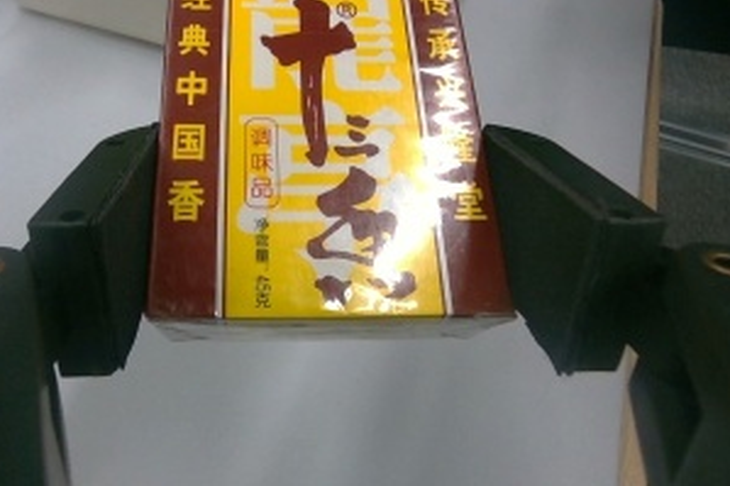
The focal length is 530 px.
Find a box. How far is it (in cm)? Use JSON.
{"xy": [325, 235], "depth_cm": 8.0}
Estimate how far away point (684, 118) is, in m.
1.204
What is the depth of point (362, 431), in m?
0.179
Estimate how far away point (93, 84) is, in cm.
29.4
